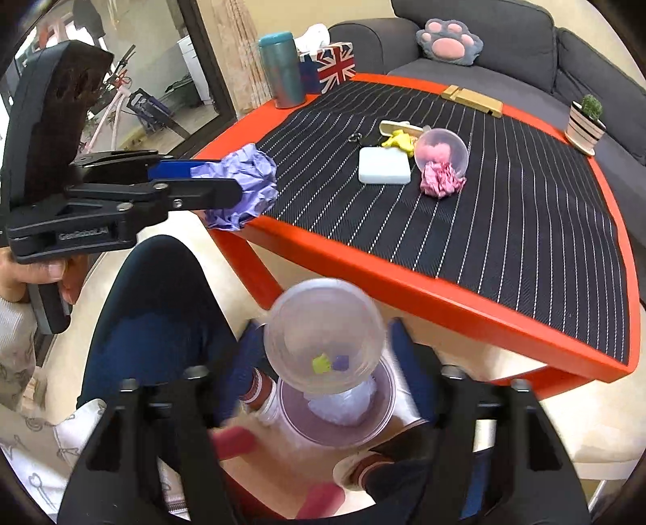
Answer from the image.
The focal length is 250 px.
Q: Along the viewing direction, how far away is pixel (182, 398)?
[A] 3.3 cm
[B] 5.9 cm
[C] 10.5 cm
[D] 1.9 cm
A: [B]
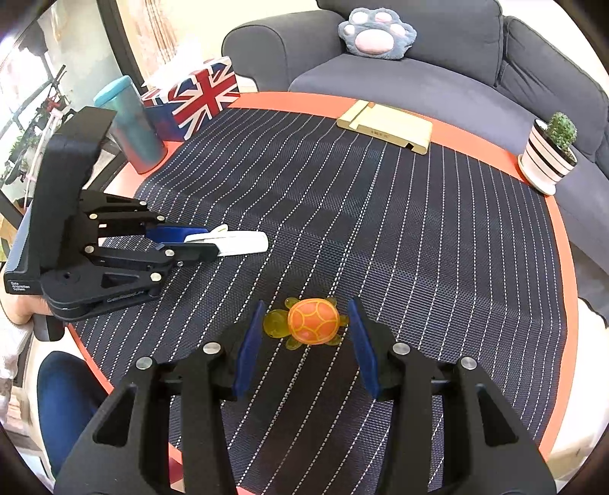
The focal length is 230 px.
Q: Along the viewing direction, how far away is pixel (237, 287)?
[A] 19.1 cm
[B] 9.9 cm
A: [A]
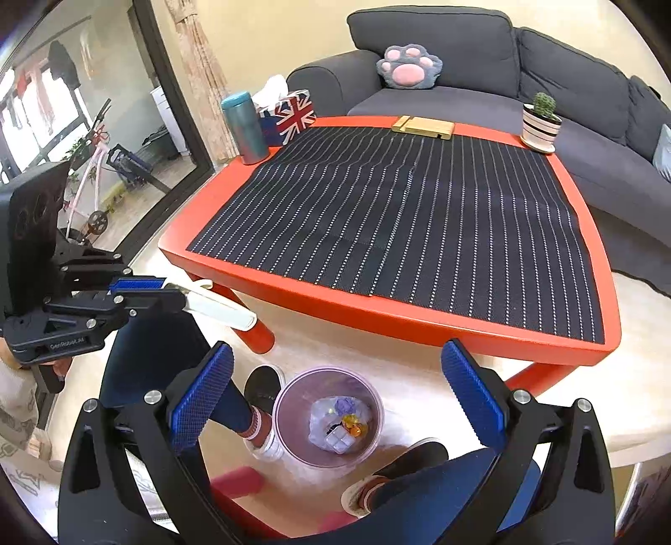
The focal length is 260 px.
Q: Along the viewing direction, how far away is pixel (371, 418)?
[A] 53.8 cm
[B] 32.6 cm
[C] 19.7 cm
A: [A]
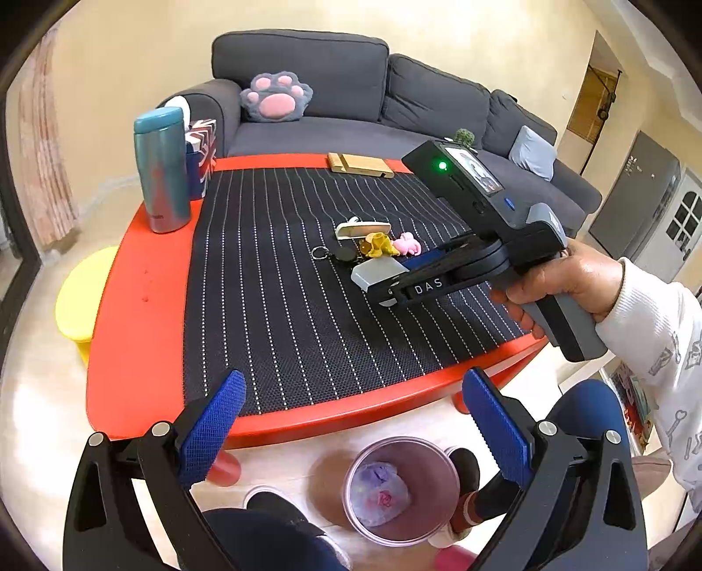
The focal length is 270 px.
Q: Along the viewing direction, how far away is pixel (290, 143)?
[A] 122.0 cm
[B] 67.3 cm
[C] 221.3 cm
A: [B]
